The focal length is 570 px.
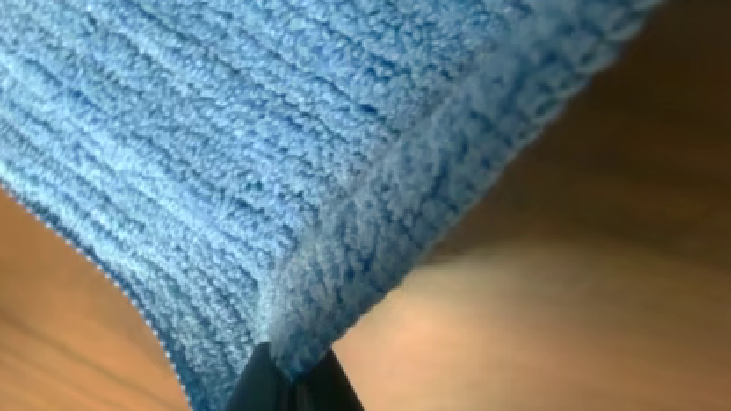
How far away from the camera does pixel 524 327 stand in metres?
0.10

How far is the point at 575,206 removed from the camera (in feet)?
0.29

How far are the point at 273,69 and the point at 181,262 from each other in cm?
4.6

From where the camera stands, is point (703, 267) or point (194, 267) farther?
point (194, 267)

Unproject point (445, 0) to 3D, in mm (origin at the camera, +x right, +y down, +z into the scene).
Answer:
(10, -27, 75)

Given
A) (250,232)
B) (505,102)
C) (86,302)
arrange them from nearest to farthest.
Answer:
(505,102) → (250,232) → (86,302)

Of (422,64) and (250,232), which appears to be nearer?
(422,64)

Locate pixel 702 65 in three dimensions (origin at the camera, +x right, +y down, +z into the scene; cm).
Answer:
(3.9, -1.7, 7.2)

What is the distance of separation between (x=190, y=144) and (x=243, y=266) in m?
0.03

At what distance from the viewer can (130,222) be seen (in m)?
0.11

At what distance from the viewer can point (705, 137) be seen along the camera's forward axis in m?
0.08

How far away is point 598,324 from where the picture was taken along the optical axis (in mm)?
97

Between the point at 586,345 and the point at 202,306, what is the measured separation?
0.228ft

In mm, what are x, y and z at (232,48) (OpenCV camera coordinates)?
(-21, -25, 86)

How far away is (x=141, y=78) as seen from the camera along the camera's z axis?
0.09m

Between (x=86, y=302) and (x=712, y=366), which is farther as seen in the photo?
(x=86, y=302)

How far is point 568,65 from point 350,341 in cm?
6.9

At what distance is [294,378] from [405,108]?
0.137 feet

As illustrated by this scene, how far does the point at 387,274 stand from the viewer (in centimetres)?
9.7

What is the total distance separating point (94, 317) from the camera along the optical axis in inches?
5.74

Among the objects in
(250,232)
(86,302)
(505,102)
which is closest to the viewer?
(505,102)

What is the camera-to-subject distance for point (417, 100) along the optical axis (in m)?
0.08

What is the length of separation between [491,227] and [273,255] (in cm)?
3.7
